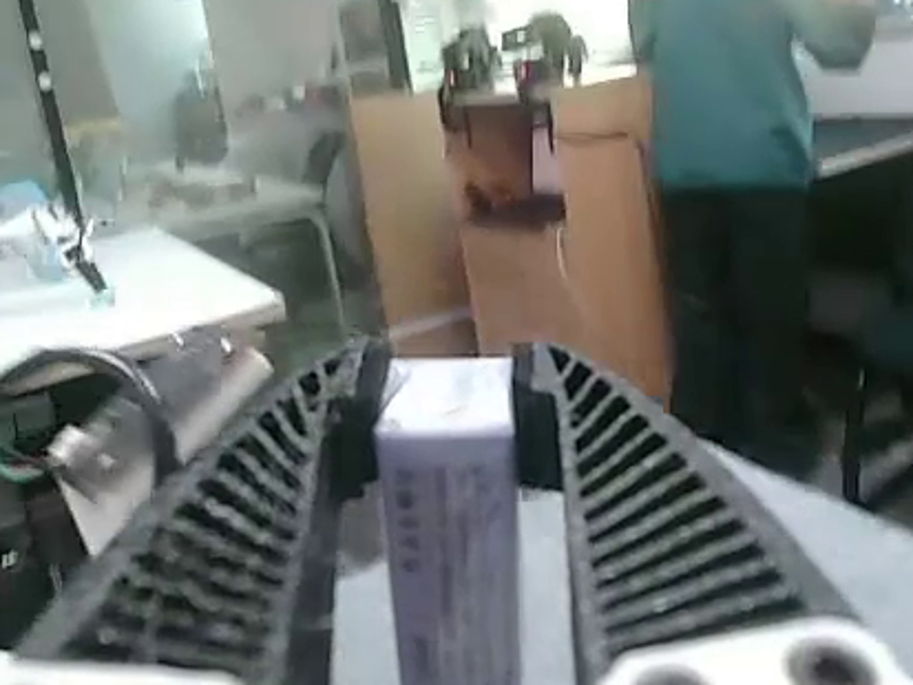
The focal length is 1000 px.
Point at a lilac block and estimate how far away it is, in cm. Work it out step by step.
Location: (452, 511)
Endpoints: (387, 557), (517, 550)
Size in the image = sqrt((517 - 387)^2 + (557 - 550)^2) = 130 px
True size ≈ 1.6 cm
Depth = focal length * true size / size in the image = 1000 * 1.6 / 130 = 12.3 cm
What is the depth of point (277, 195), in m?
2.503
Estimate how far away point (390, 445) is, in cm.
12.0
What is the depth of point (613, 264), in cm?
204.5
